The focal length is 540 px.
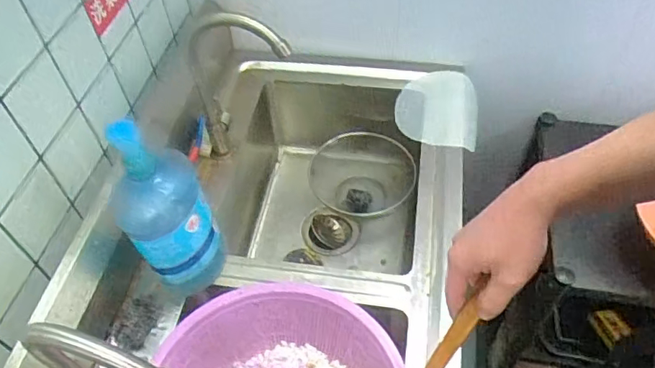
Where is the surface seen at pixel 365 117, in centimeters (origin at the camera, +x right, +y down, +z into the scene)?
(8.0, -14.1, 113.5)

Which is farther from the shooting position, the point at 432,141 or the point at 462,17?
the point at 462,17

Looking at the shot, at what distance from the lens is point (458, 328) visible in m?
0.518

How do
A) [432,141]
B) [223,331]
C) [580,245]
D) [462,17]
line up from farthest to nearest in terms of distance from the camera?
[462,17] → [432,141] → [580,245] → [223,331]

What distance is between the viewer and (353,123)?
3.814ft

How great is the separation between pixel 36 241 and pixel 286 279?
13.27 inches

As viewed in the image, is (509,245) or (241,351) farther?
(241,351)

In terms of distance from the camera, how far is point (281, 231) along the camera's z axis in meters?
1.089

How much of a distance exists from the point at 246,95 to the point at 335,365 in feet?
1.968

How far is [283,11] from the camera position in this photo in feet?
3.836

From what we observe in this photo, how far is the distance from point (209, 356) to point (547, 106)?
3.558ft

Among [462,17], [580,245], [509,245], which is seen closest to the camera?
[509,245]

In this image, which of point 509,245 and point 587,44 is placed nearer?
point 509,245

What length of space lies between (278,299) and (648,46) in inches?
36.19

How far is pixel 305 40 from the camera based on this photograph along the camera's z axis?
126.3 centimetres

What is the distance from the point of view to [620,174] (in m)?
0.426

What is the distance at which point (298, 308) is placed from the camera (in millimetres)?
771

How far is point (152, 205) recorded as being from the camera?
62.0 cm

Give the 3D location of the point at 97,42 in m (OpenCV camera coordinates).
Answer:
(-0.342, -0.211, 0.796)

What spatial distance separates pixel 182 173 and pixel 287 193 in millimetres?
466

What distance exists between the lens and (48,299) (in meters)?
0.639

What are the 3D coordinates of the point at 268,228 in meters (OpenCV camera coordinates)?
(-0.120, 0.091, 1.082)

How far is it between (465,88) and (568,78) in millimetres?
476
